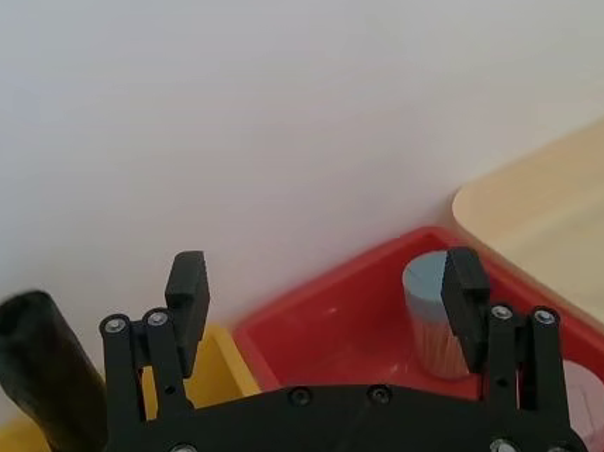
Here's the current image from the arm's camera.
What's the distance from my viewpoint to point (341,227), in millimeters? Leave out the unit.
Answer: 431
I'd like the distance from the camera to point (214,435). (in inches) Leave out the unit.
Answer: 4.5
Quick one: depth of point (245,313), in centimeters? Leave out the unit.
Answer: 41.9
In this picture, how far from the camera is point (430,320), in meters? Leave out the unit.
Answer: 0.367
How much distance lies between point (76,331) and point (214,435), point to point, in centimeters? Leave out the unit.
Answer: 28.0
